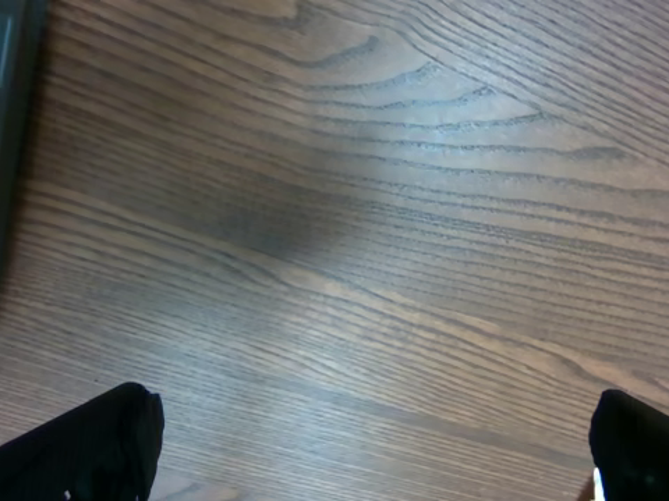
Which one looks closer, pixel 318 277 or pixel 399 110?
pixel 399 110

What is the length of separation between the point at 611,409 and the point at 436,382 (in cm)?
19.8

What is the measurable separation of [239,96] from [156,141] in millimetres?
46

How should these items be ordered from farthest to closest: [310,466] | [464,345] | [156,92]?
[310,466] → [464,345] → [156,92]

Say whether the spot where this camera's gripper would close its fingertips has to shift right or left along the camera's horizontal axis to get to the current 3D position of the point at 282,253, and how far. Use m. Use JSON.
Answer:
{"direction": "left", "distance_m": 0.034}

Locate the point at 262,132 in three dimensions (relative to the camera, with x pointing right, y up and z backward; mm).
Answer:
(-35, 58, -228)

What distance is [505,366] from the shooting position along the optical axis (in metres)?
0.276

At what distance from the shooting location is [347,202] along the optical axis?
24.0 centimetres

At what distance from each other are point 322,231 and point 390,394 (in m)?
0.113

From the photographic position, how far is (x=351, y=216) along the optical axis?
0.243m

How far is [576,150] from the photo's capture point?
23.4 centimetres

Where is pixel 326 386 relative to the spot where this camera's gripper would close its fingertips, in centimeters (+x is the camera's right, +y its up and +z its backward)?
(-1.1, -4.9, -18.1)

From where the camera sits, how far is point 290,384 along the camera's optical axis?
0.901ft

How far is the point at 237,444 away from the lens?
0.943 feet

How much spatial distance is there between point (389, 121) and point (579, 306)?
0.528 ft

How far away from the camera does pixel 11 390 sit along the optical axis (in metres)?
0.270

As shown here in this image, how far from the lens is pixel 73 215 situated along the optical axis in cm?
23.8

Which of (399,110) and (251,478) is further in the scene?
(251,478)

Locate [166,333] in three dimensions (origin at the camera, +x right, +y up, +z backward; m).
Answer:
(-0.094, -0.046, -0.261)

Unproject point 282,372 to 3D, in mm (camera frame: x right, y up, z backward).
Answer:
(-30, -72, -271)

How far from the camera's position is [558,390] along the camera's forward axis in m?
0.283

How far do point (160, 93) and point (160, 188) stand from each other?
0.046 meters

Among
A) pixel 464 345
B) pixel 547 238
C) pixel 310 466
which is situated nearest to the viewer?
pixel 547 238

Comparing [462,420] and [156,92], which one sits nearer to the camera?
[156,92]

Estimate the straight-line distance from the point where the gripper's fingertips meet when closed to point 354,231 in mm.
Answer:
157

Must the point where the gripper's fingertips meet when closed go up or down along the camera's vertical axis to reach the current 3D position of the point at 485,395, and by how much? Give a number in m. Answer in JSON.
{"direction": "down", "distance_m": 0.059}

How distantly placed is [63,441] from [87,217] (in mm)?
191
